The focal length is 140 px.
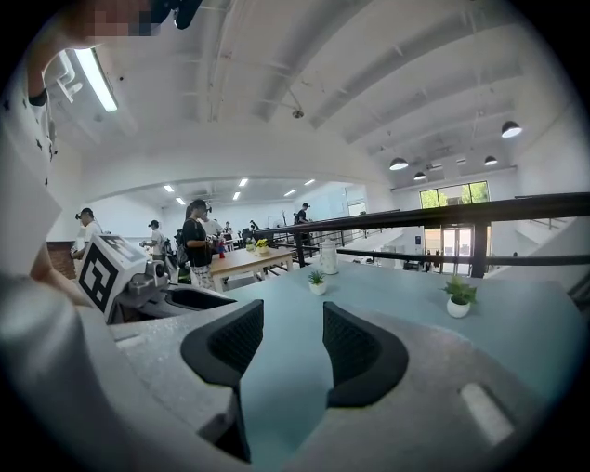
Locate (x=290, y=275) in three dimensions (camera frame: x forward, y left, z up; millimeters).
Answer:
(779, 26, -223)

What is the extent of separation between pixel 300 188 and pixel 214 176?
355.4cm

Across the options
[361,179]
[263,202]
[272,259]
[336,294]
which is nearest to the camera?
[336,294]

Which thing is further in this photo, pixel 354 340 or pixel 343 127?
pixel 343 127

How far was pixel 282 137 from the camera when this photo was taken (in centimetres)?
304.0

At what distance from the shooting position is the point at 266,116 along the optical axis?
2694 mm

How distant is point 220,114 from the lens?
2.130 meters

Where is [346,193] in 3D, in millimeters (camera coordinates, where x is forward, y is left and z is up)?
(5178, -1983, 1634)

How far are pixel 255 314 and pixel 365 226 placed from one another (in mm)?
856

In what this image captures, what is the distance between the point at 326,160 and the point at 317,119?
1.148 m

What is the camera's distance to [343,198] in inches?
201.14

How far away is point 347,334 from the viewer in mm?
68

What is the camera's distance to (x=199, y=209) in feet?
5.180

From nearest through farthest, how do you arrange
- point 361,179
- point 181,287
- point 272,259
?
point 181,287
point 272,259
point 361,179

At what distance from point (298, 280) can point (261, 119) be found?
3703mm

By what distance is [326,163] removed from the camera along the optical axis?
3.690m

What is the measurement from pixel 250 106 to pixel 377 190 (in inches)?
201.82

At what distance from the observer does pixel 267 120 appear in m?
2.772

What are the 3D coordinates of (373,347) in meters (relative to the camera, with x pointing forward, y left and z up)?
(0.050, -0.036, -0.051)

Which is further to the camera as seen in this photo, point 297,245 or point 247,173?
point 247,173

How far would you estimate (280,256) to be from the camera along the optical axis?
139.3 centimetres

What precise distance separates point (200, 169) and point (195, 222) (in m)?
1.447
